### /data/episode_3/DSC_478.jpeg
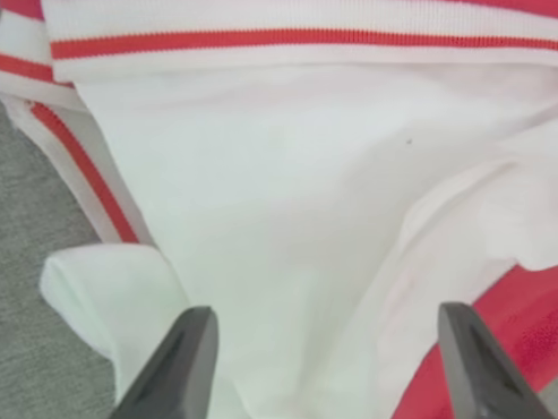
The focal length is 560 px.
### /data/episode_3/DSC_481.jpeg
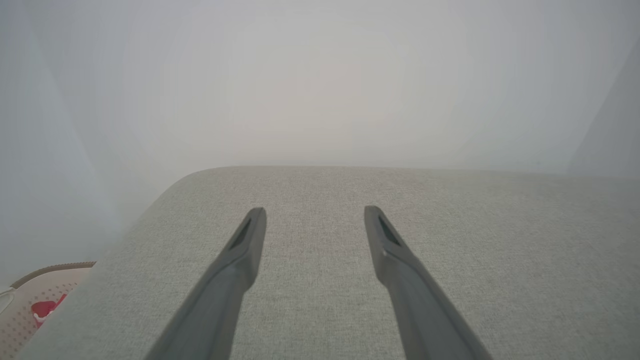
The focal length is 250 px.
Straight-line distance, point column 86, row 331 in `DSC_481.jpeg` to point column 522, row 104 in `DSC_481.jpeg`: 87.3 cm.
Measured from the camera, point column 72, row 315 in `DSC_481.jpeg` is 22.4 cm away.
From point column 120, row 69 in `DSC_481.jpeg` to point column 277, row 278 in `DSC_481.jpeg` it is 59.5 cm.
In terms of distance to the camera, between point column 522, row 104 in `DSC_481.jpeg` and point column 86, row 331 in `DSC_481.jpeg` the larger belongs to point column 522, row 104 in `DSC_481.jpeg`.
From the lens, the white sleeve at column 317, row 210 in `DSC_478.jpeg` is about 16.9 cm away.
